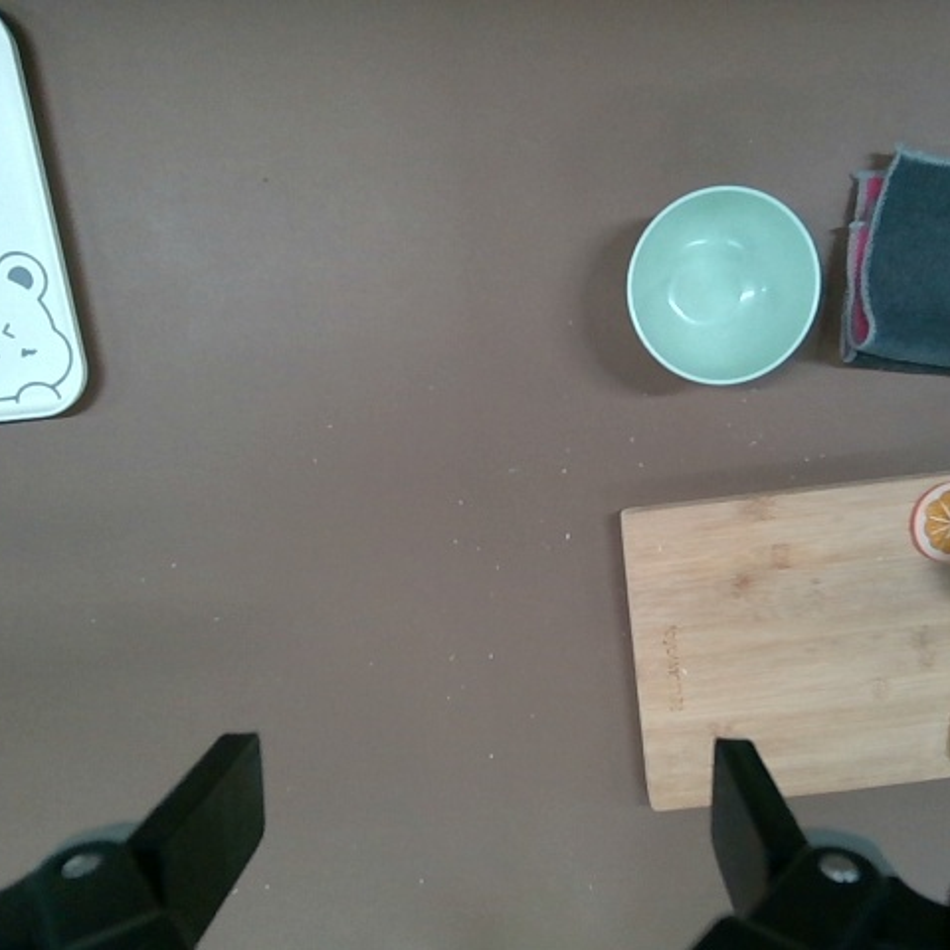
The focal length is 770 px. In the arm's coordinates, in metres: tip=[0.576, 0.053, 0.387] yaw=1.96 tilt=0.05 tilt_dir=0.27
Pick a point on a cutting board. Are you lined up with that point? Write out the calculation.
Cutting board: at (798, 628)
Going straight down, the gripper lands at: (527, 472)
Gap right in the image ~ 0.196 m
Gap up in the image ~ -0.116 m
Image right, in the arm's axes = (cos(yaw), sin(yaw)) = (cos(1.96), sin(1.96)) = (-0.379, 0.925)
Image up, in the arm's axes = (-sin(yaw), cos(yaw)) = (-0.925, -0.379)
Move = gap right * image right + gap up * image up = 0.196 * (-0.379, 0.925) + (-0.116) * (-0.925, -0.379) = (0.033, 0.225) m
Goal = tip + move = (0.576, 0.053) + (0.033, 0.225) = (0.609, 0.278) m
Length of the move = sqrt(0.033**2 + 0.225**2) = 0.227 m
Lined up (within 0.02 m)? 0.227 >= 0.02, so no
